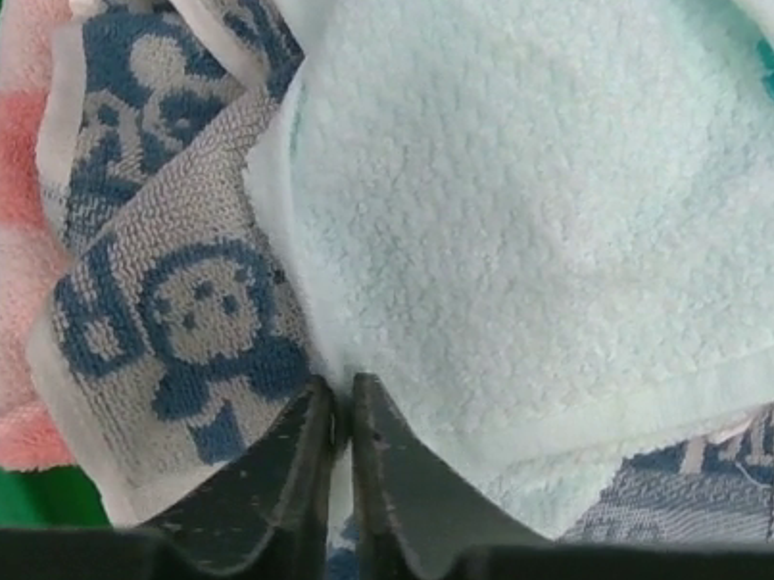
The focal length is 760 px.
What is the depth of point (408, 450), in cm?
10.3
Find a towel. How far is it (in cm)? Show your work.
Location: (586, 148)
Endpoints: (330, 378), (749, 19)
Apparent span = sqrt((749 - 330)**2 + (378 - 19)**2) = 552 px
Actual span ~ 9.7 cm
Depth = focal length * actual span / apparent span = 760 * 9.7 / 552 = 13.4 cm
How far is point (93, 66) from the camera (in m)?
0.150
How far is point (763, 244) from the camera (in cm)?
13.7
